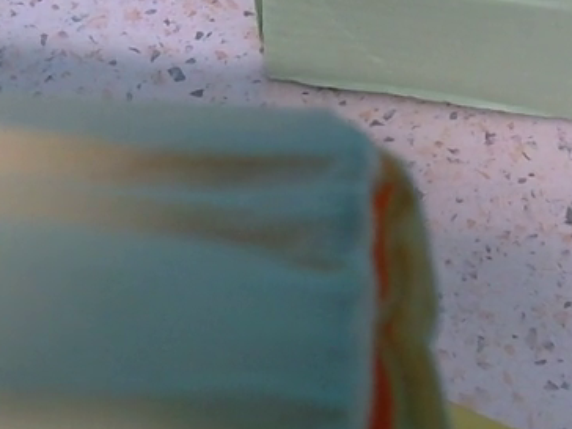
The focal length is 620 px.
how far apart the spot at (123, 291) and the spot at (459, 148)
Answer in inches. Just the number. 3.2
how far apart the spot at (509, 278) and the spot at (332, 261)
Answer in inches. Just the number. 1.5
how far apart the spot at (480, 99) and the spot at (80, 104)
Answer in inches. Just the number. 3.7
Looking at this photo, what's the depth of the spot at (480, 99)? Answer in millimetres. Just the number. 141
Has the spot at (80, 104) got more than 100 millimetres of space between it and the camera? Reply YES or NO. YES
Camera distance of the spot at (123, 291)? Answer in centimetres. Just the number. 13.0
